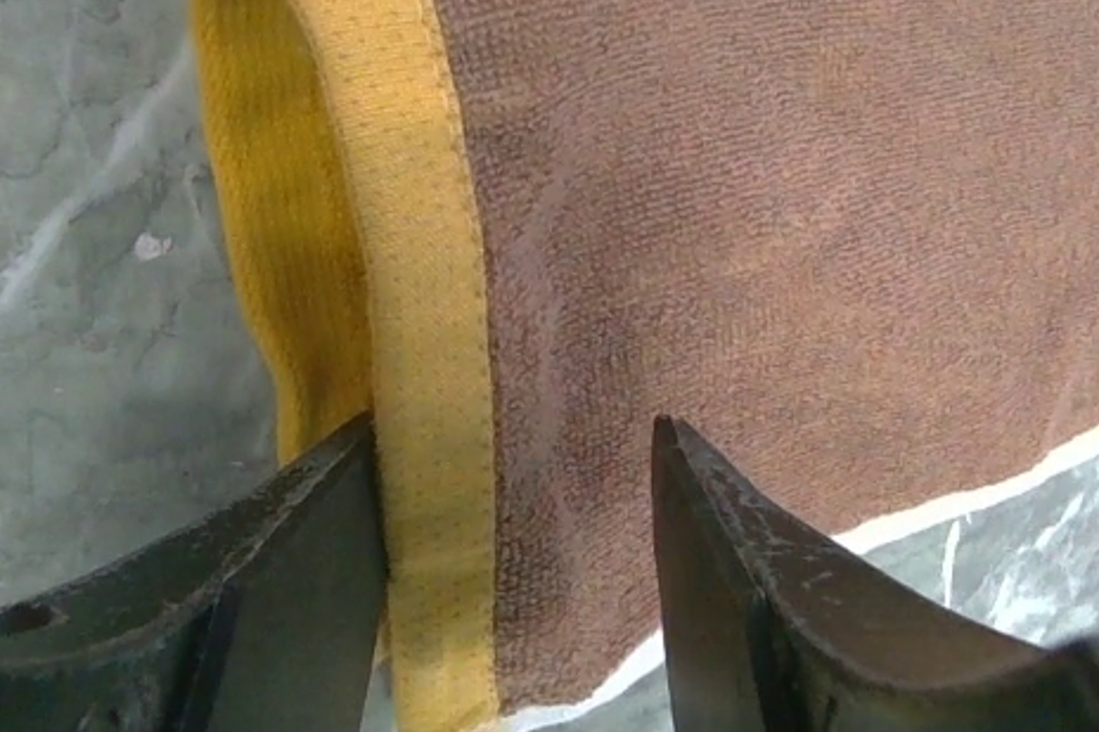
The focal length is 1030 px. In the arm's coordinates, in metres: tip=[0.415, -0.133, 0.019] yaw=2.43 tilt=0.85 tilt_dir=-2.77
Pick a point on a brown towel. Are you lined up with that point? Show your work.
Brown towel: pixel (901, 152)
Going straight down, the gripper lands at: (518, 434)
Gap right in the picture ≈ 0.077 m
Gap up in the picture ≈ 0.040 m
Picture right, in the arm's axes = (cos(yaw), sin(yaw)) = (cos(2.43), sin(2.43)) = (-0.757, 0.653)
Picture up, in the arm's axes = (-sin(yaw), cos(yaw)) = (-0.653, -0.757)
Move = gap right · picture right + gap up · picture up = 0.077 · (-0.757, 0.653) + 0.040 · (-0.653, -0.757) = (-0.084, 0.020) m
Target = tip + move = (0.415, -0.133) + (-0.084, 0.020) = (0.331, -0.113) m
Distance to move = √((-0.084)² + 0.020²) = 0.086 m
Lined up (within 0.02 m)? 0.086 ≥ 0.02, so no
